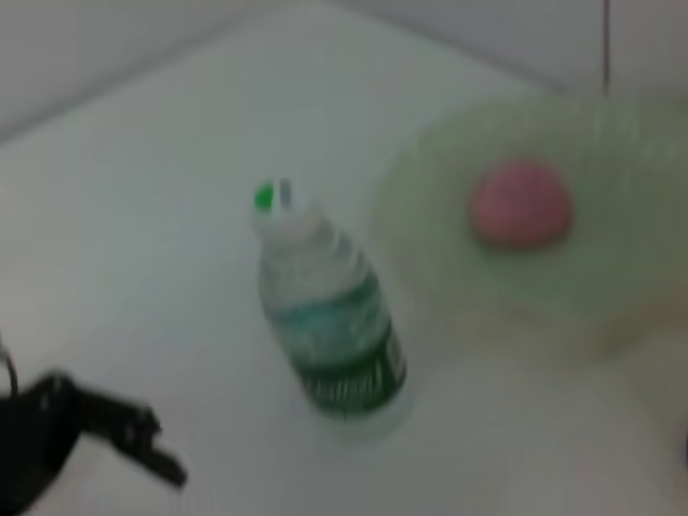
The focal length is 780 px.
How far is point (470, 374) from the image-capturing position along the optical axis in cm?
45.0

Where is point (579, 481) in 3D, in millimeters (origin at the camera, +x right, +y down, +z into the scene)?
(116, 110, 394)

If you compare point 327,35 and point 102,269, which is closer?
point 102,269

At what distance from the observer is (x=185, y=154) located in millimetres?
660

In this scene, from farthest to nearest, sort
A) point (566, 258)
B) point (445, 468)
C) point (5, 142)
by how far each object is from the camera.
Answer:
point (5, 142)
point (566, 258)
point (445, 468)

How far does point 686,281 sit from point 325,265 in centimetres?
23.3

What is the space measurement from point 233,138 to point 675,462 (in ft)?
1.389

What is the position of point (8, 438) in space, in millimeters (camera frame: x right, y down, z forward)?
(-127, 68, 300)

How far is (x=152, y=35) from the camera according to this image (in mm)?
796

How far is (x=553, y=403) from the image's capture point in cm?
42.7

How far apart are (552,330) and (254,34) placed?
1.536 feet

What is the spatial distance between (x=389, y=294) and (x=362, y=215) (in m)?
0.083

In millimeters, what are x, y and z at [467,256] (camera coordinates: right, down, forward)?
(80, -1, 511)

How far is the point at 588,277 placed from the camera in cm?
48.1

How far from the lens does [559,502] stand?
15.31 inches

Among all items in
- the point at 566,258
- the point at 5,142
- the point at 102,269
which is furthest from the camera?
the point at 5,142

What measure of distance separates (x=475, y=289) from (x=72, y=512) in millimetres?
267

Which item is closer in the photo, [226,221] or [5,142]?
[226,221]

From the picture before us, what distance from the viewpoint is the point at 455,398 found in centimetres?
44.0

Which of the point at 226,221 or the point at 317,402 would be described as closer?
the point at 317,402

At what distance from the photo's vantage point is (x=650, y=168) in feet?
1.677

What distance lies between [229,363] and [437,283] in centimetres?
14.0

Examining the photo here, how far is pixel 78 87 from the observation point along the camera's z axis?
777 millimetres
